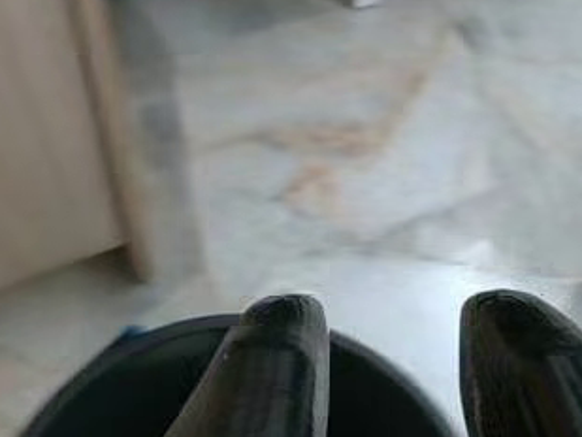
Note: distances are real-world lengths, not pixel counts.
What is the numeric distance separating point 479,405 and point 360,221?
0.782 metres

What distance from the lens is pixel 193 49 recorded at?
3.157ft

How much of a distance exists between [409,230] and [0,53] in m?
0.521

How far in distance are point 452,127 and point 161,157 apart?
1.154ft

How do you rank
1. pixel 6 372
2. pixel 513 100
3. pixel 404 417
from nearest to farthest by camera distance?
pixel 404 417
pixel 6 372
pixel 513 100

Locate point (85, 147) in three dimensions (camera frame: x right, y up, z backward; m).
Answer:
(-0.144, 0.049, -0.558)

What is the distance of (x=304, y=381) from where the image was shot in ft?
0.241

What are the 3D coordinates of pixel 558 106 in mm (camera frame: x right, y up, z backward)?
(341, 143, -971)

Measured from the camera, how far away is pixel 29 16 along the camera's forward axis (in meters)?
0.445

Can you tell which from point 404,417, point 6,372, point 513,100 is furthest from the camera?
point 513,100

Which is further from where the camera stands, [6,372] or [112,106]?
[6,372]

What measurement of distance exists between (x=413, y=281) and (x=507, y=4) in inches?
17.66

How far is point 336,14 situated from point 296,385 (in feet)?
3.226

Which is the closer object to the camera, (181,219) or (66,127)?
(66,127)

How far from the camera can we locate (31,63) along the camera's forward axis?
18.65 inches

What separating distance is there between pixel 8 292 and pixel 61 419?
1.279 ft

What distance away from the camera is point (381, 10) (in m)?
1.022

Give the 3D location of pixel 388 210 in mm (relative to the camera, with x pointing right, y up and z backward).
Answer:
(113, 10, -879)

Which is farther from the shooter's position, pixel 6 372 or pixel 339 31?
pixel 339 31

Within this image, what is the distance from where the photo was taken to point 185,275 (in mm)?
826

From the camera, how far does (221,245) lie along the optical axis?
0.844 m

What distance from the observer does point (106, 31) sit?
0.477 metres

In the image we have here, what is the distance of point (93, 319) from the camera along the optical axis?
2.649 feet
